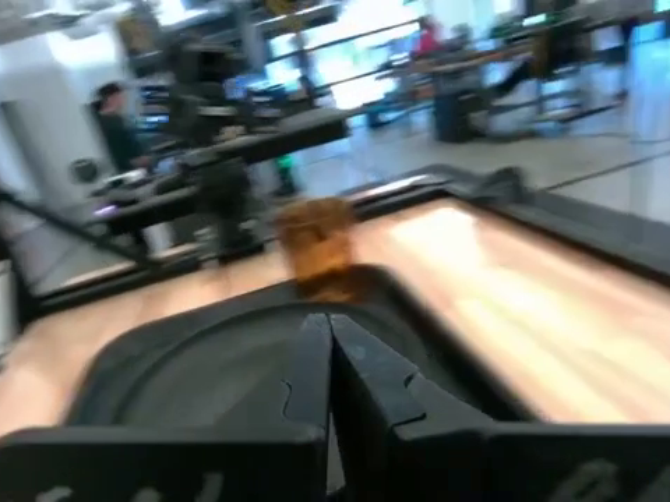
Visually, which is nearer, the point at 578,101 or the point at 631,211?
the point at 631,211

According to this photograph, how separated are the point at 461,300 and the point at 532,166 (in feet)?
11.893

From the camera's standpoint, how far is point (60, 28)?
4.446 meters

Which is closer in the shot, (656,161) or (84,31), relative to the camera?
(656,161)

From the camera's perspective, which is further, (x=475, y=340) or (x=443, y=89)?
(x=443, y=89)

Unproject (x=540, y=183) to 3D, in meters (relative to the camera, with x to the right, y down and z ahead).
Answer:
(1.423, -0.472, 3.319)

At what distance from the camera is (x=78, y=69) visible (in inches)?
181.46

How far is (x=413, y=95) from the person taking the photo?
208.71 inches

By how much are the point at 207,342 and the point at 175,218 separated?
28.90 inches

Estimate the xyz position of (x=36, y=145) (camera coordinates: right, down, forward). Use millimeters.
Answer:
(-3334, -1183, 4748)

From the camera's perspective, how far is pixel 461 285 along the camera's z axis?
510 millimetres

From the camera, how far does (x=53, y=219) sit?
67.2cm

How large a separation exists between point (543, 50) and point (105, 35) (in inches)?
174.34

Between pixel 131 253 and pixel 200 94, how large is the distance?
300 millimetres

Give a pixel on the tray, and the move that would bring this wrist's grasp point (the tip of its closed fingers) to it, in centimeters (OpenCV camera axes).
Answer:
(331, 366), offset (0.0, 0.1, -3.1)

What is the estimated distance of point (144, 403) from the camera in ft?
1.234

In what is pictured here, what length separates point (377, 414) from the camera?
2.64 inches

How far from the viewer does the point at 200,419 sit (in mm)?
368
